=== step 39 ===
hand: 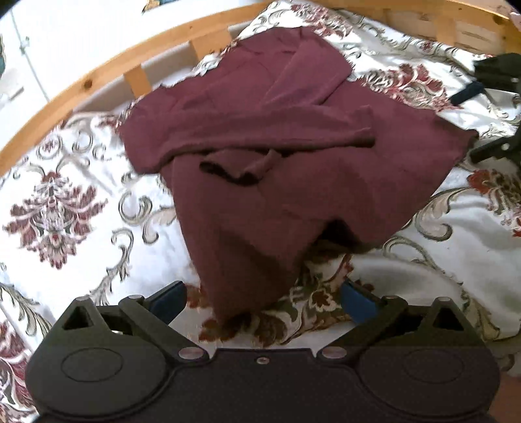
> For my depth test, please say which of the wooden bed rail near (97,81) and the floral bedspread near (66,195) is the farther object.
wooden bed rail
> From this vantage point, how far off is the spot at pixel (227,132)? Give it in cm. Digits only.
30.1
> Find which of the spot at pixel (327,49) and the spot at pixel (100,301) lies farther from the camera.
spot at pixel (327,49)
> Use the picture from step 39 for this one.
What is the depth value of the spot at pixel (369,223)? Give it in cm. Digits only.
19.0
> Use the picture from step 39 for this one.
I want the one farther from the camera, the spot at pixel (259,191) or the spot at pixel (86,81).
spot at pixel (86,81)
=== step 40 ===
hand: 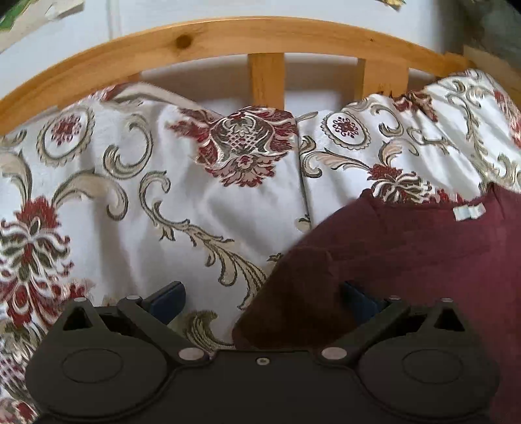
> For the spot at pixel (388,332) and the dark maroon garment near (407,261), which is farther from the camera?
dark maroon garment near (407,261)
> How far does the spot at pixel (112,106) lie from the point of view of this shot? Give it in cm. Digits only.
20.1
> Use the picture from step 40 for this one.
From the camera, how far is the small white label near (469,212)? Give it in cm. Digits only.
17.6
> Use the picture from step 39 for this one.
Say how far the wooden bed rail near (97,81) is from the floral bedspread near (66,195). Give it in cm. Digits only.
29.7
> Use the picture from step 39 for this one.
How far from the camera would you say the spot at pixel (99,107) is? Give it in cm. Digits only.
42.4
